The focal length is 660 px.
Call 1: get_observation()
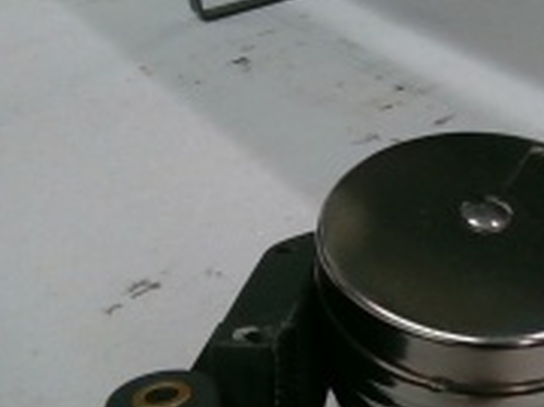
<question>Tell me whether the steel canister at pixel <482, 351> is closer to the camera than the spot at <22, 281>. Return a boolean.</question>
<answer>True</answer>
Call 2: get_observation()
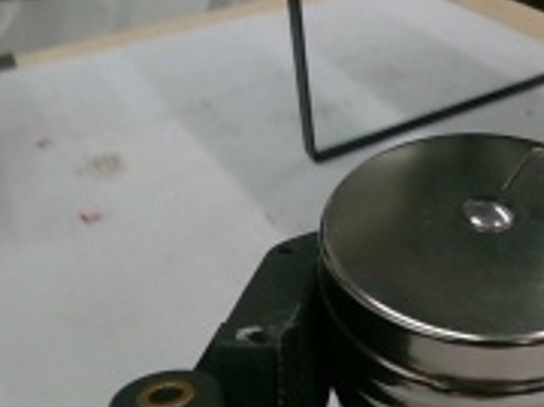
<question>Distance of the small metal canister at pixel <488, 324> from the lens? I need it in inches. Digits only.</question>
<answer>2.6</answer>
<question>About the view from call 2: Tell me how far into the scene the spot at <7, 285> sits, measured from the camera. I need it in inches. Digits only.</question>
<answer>13.1</answer>
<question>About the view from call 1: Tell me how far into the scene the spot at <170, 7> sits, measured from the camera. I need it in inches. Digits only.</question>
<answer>14.6</answer>
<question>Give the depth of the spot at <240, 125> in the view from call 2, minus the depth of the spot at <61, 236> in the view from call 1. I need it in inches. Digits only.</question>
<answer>8.6</answer>
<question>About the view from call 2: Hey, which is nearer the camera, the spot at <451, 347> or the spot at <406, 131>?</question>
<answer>spot at <451, 347></answer>
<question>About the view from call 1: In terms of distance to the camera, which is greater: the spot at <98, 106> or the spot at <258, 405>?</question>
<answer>spot at <98, 106></answer>
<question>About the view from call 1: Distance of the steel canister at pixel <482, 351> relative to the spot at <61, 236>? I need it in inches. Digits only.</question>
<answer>7.2</answer>
